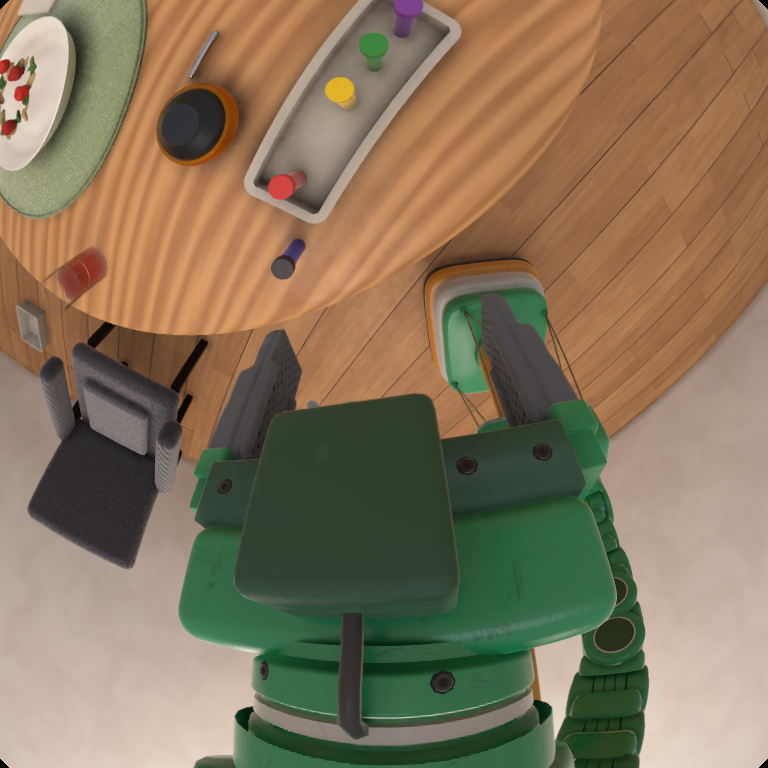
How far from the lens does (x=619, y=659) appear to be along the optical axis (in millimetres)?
228

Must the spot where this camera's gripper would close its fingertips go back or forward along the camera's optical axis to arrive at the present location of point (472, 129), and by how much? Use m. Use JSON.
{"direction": "forward", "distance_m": 0.152}

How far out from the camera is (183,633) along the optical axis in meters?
1.259

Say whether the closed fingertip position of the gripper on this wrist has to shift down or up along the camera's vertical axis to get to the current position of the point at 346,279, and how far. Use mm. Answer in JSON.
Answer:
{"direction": "up", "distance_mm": 128}

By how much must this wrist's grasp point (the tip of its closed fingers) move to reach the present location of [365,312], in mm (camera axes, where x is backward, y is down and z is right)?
(-1168, -274, -77)

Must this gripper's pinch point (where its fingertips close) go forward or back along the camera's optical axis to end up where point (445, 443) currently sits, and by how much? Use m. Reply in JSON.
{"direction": "back", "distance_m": 0.083}

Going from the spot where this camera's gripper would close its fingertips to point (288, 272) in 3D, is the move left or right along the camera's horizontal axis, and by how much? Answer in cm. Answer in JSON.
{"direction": "left", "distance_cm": 11.2}

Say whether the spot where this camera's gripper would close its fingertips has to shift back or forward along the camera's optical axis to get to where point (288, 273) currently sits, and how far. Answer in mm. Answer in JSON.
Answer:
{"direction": "forward", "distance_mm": 197}

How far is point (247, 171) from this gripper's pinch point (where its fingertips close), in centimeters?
32.6

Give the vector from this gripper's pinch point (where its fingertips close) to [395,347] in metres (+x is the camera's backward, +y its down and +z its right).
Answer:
(-1.292, -0.140, 0.051)

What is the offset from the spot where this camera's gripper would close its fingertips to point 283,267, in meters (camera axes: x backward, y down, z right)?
(-0.191, -0.111, -0.117)

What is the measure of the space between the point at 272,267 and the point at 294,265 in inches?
1.03

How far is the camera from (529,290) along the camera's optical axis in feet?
3.170

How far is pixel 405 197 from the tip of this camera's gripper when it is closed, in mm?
311

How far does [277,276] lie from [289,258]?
0.026 metres

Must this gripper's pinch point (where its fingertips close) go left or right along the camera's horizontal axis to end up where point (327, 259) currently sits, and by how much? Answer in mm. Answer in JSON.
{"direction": "left", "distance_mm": 81}

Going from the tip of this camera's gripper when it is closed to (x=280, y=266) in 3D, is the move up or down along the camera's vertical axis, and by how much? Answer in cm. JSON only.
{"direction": "up", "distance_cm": 11.2}

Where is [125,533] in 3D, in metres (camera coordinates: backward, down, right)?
(-0.953, 0.632, -1.092)

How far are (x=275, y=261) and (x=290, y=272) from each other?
0.88 inches

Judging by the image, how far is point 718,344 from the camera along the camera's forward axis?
4.526ft
